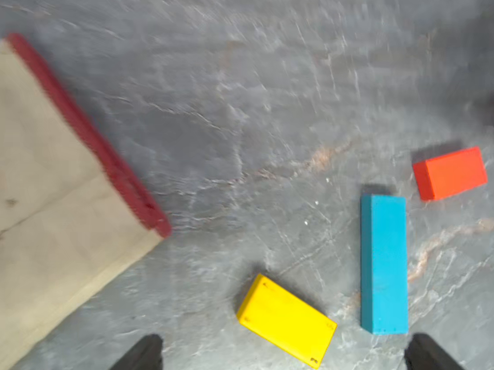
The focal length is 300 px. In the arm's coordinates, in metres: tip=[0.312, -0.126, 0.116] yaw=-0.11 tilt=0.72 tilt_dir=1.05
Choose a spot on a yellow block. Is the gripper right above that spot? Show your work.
Yellow block: pixel (274, 314)
Going straight down, the gripper lands at: (225, 296)
Offset right in the image ~ 0.027 m
Offset up in the image ~ -0.009 m
Image right, in the arm's axes = (cos(yaw), sin(yaw)) = (cos(-0.11), sin(-0.11)) = (0.994, -0.110)
Image up, in the arm's axes = (-sin(yaw), cos(yaw)) = (0.110, 0.994)
Move = offset right * image right + offset up * image up = 0.027 * (0.994, -0.110) + (-0.009) * (0.110, 0.994) = (0.026, -0.012) m
New position = tip + move = (0.312, -0.126) + (0.026, -0.012) = (0.338, -0.138) m
Length of the move = sqrt(0.026**2 + (-0.012)**2) = 0.029 m
Lined up (within 0.02 m)? 0.029 >= 0.02, so no
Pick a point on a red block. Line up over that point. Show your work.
Red block: pixel (451, 173)
Going straight down, the gripper lands at: (225, 296)
Offset right in the image ~ 0.174 m
Offset up in the image ~ 0.082 m
Image right, in the arm's axes = (cos(yaw), sin(yaw)) = (cos(-0.11), sin(-0.11)) = (0.994, -0.110)
Image up, in the arm's axes = (-sin(yaw), cos(yaw)) = (0.110, 0.994)
Move = offset right * image right + offset up * image up = 0.174 * (0.994, -0.110) + 0.082 * (0.110, 0.994) = (0.182, 0.062) m
New position = tip + move = (0.312, -0.126) + (0.182, 0.062) = (0.494, -0.064) m
Length of the move = sqrt(0.182**2 + 0.062**2) = 0.192 m
Lined up to begin with (within 0.02 m)? 0.192 >= 0.02, so no
